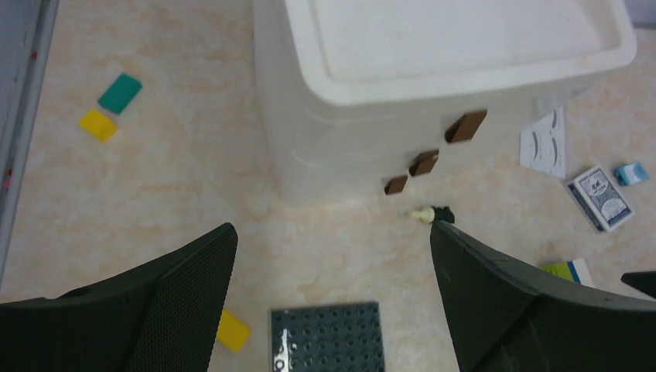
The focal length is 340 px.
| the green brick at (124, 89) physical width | 3 cm. |
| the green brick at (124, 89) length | 5 cm. |
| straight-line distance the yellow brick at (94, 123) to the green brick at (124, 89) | 6 cm. |
